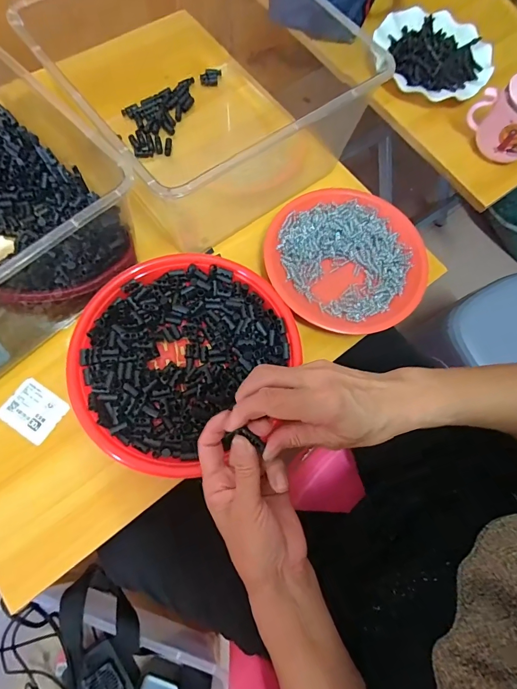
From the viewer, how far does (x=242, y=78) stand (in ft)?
1.845

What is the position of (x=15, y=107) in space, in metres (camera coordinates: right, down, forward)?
(-0.292, -0.286, 0.450)

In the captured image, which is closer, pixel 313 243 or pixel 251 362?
pixel 251 362

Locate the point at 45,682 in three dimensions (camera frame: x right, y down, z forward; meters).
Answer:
(-0.300, 0.476, 0.527)

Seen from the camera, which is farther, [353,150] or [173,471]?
[353,150]

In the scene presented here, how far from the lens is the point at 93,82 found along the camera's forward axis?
535mm

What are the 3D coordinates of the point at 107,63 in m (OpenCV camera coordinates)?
(-0.221, -0.413, 0.548)

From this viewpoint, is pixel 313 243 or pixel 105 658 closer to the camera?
pixel 313 243

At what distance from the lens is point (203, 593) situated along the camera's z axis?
0.395 m

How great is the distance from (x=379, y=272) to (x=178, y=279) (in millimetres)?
245

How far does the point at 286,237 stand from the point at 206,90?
0.287 metres

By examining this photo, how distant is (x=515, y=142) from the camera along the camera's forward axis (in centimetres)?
49.9

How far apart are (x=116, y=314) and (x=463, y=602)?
0.403 m

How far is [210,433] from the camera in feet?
1.050

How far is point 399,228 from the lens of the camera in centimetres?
47.5

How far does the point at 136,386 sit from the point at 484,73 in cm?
67.6

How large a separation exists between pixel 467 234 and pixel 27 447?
4.146 feet

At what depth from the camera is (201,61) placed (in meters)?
0.568

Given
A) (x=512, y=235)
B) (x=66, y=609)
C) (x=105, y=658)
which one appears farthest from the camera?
(x=512, y=235)

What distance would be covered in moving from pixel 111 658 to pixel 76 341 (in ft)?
1.479

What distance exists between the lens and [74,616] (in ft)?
1.501

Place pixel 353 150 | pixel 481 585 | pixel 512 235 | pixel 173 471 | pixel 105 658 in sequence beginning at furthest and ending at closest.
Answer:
pixel 512 235 > pixel 353 150 > pixel 105 658 > pixel 173 471 > pixel 481 585

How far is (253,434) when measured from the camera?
0.950 feet
